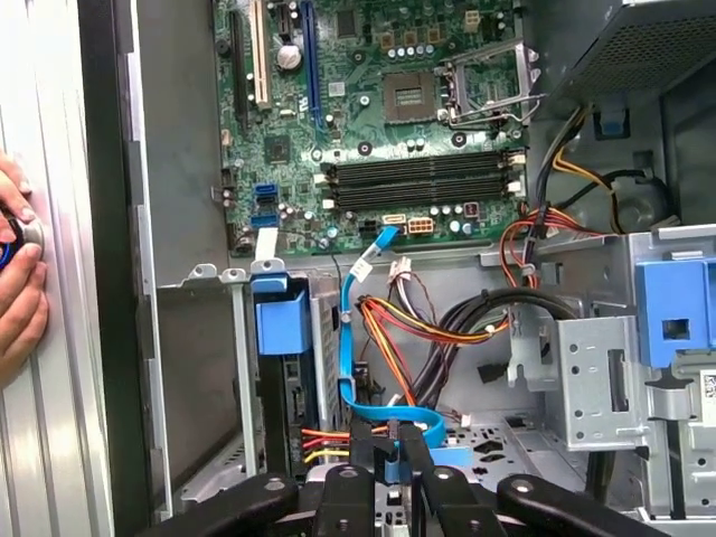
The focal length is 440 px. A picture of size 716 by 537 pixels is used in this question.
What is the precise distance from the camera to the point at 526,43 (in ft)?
1.100

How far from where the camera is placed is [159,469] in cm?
21.7

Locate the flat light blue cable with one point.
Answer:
[347, 351]

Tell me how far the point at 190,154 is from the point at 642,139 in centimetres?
34.7

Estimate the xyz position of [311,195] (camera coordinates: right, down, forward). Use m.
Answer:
(-0.038, -0.064, 0.360)

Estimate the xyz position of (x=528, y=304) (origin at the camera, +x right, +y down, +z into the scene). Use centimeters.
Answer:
(11.7, 2.1, 30.2)

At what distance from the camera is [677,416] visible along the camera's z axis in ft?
0.629

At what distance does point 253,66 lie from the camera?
36.1 centimetres

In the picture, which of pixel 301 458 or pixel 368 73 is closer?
pixel 301 458

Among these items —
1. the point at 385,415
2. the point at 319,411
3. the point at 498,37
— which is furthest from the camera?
the point at 498,37

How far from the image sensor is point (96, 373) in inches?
15.83

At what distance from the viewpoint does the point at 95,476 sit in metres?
0.404

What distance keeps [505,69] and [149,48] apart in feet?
0.833

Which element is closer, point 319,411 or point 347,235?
point 319,411

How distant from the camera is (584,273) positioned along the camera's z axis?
0.822 feet

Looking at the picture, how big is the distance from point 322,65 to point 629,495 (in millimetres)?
352

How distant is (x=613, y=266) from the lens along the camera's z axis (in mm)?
214

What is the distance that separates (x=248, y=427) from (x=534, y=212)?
23.9 centimetres
